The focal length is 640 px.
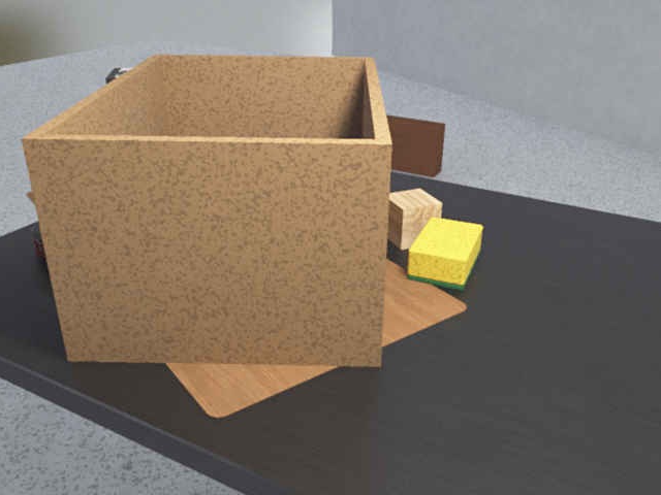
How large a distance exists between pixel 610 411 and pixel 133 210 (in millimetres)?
448

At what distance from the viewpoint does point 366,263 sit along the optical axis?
1.857 feet

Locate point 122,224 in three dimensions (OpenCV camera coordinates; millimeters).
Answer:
(-179, -20, 555)

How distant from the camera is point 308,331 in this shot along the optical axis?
1.965ft

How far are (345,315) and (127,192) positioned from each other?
219 mm

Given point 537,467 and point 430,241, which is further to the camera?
point 430,241

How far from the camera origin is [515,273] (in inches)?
30.92

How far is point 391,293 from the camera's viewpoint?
740 millimetres

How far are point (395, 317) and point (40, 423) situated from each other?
1.114 meters

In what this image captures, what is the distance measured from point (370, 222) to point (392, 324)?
172mm

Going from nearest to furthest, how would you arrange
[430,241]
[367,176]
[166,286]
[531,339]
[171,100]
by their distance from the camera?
[367,176]
[166,286]
[531,339]
[430,241]
[171,100]

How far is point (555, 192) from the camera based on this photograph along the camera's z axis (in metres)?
2.801

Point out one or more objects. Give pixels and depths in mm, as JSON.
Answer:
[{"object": "cube", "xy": [410, 216], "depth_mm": 826}, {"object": "sponge", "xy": [444, 253], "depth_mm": 742}]

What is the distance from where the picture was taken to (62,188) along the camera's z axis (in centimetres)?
54.1

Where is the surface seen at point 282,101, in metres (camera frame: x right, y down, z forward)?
(-0.067, -0.203, 0.894)

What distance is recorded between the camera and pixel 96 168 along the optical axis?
1.749ft

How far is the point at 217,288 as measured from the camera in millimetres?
581

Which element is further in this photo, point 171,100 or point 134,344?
point 171,100
